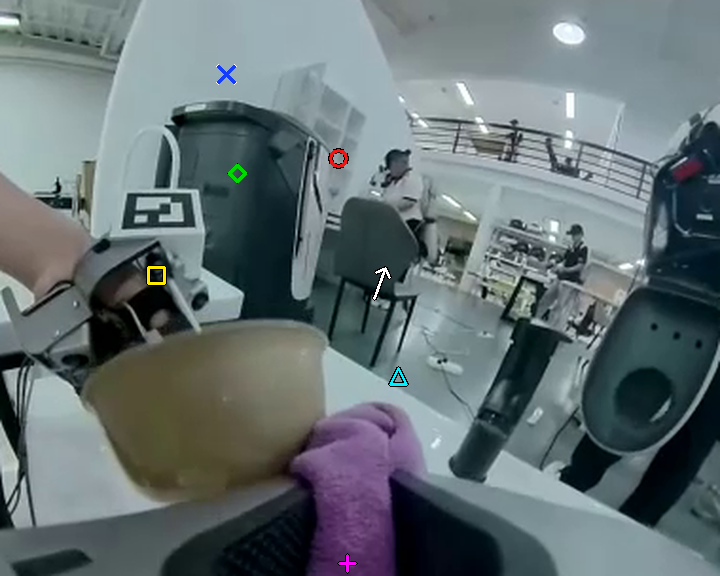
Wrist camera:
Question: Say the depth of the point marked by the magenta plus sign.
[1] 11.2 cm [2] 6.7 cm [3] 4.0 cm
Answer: 2

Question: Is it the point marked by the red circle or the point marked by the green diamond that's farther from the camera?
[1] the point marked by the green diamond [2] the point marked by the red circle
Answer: 2

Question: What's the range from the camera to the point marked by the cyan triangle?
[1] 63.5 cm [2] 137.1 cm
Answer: 2

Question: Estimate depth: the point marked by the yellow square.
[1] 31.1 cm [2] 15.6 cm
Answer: 2

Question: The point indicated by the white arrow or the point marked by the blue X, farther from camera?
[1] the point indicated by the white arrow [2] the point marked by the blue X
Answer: 2

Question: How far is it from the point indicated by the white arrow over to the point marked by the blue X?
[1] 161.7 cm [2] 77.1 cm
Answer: 1

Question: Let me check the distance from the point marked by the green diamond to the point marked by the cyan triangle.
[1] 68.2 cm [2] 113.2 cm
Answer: 2

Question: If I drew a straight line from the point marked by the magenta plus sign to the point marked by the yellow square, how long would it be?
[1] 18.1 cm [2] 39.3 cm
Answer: 1

